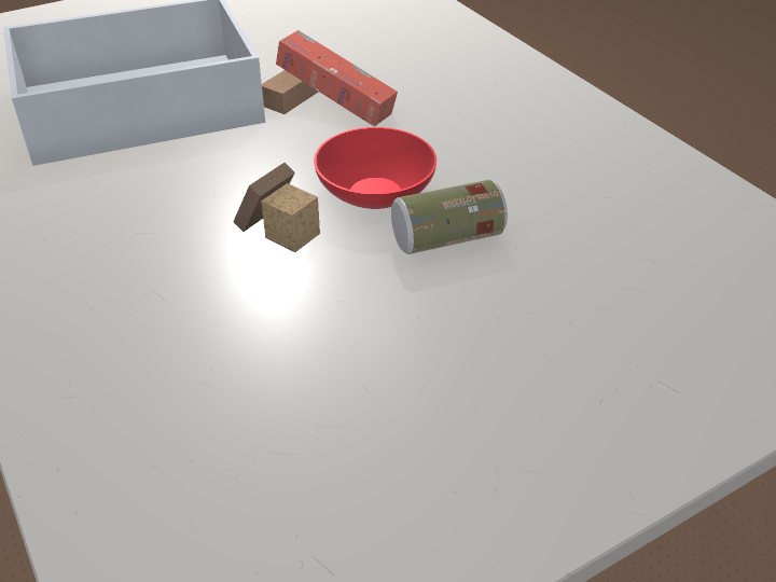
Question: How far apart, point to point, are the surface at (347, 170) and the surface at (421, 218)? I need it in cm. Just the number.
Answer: 19

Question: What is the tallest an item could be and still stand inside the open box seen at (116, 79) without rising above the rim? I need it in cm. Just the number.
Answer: 9

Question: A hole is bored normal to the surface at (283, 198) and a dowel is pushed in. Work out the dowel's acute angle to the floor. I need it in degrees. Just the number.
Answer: 90

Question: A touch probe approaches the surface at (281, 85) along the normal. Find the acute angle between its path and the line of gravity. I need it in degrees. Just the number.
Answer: 1

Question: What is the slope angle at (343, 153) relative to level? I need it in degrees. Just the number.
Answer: 54

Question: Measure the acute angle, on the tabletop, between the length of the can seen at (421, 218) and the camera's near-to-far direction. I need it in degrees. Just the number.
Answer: 71

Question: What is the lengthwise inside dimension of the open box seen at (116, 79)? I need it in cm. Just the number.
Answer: 30

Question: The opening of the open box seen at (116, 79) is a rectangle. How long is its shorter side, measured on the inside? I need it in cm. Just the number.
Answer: 20

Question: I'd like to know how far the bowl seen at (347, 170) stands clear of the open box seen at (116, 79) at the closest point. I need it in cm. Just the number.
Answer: 16

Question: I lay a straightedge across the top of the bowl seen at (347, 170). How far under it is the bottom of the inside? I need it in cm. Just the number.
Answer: 5

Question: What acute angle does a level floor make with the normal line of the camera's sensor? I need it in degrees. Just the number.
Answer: 41

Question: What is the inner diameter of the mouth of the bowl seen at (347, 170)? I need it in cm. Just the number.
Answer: 15

